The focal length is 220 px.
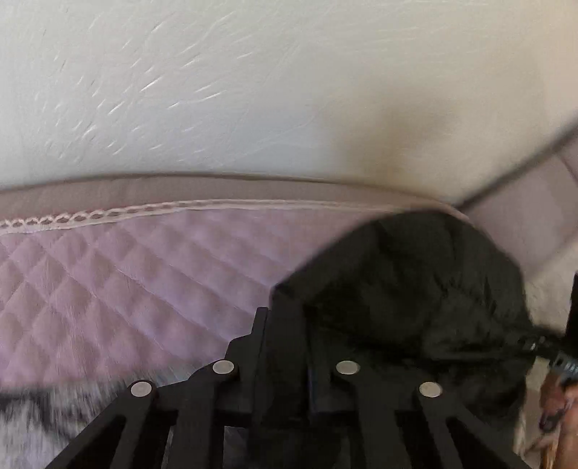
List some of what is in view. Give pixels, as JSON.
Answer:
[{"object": "black quilted puffer jacket", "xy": [415, 289]}, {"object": "pink quilted bedspread", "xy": [126, 271]}, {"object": "white wall", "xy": [253, 90]}]

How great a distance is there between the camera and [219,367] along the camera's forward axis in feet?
0.263
